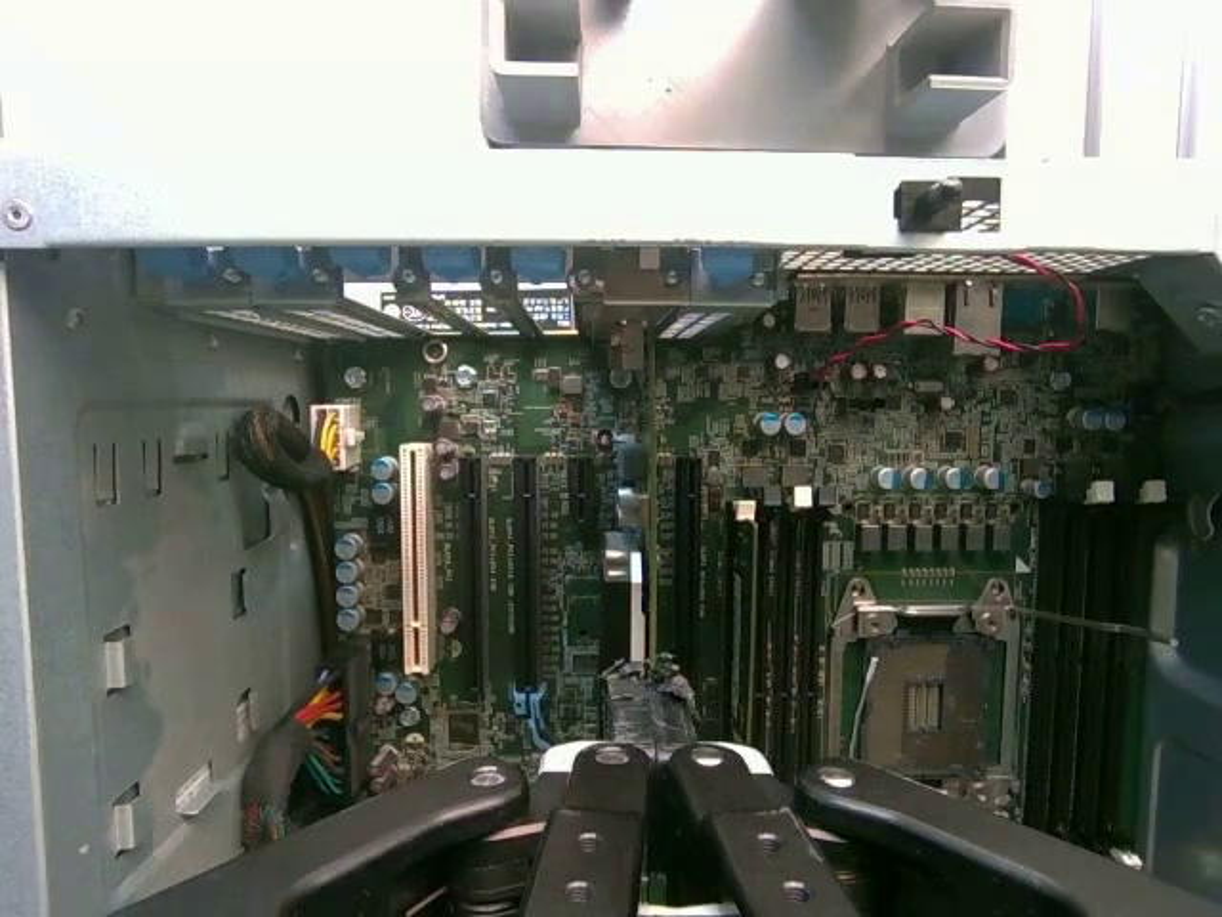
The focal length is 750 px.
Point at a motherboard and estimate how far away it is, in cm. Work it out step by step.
Pixel: (812, 507)
Edge pixels: (334, 521), (1040, 550)
Size in pixels = √((1040 − 334)² + (550 − 521)²) = 707 px
Actual size ≈ 27.6 cm
Depth = focal length × actual size / size in pixels = 750 × 27.6 / 707 = 29.3 cm
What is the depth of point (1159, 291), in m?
0.239
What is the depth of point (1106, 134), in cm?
30.0
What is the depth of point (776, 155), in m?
0.134
